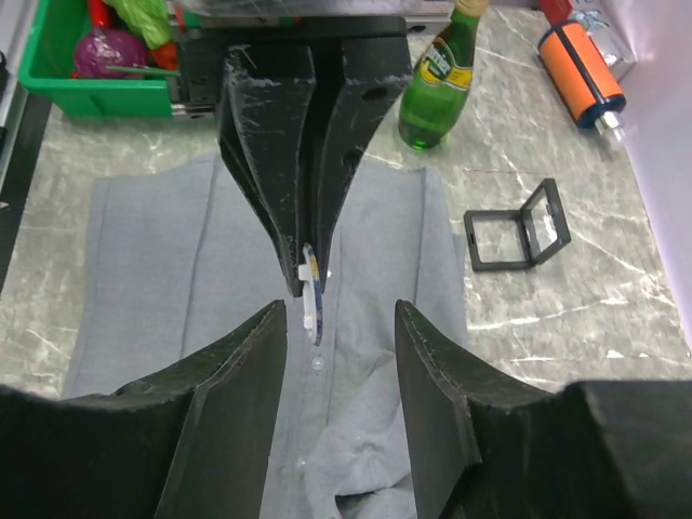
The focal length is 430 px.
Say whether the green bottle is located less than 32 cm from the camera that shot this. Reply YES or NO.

NO

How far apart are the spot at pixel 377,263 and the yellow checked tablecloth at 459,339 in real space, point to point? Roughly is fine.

I can't tell, because I don't see any yellow checked tablecloth.

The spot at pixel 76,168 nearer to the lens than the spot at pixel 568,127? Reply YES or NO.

YES

